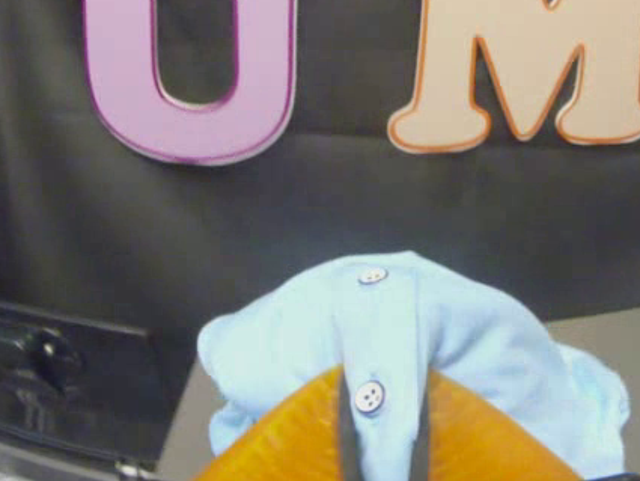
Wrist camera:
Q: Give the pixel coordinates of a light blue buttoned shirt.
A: [395, 329]
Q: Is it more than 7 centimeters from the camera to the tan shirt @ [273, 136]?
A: tan shirt not found
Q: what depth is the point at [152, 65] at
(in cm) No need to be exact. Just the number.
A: 50
